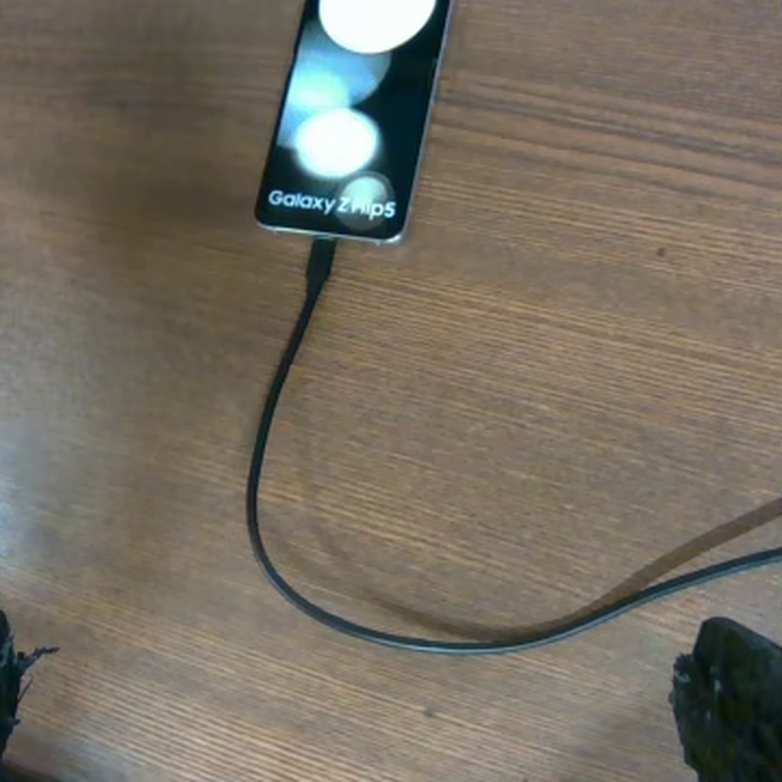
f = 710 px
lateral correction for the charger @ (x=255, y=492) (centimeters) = 4.5 left
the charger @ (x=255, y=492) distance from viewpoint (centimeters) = 30.3
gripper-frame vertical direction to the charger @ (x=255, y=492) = down
